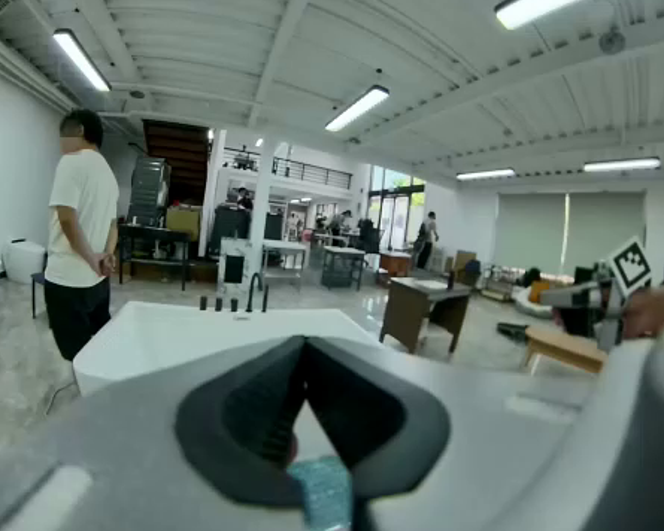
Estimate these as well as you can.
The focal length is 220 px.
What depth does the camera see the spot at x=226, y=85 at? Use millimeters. I'd estimate 2445 mm.
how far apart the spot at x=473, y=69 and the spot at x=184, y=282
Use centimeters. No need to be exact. The distance is about 501 cm.
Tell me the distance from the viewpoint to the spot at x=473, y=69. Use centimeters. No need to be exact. About 179 cm from the camera.
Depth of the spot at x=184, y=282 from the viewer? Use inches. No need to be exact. I'd estimate 129 in.
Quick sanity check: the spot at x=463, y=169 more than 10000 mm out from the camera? no
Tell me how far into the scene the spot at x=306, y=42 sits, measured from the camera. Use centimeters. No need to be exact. Its depth is about 170 cm.
